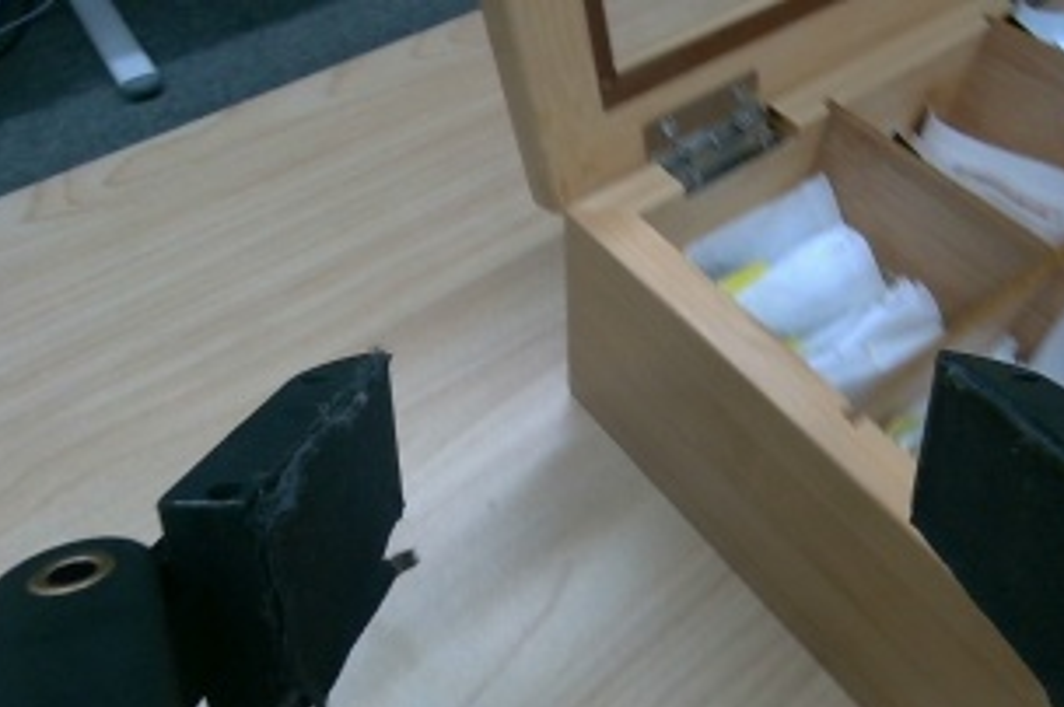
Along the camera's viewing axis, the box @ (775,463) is 16.0 cm out.
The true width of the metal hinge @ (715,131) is 1.9 cm.
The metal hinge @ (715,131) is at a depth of 19.1 cm.
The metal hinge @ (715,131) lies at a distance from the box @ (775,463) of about 8.8 cm.
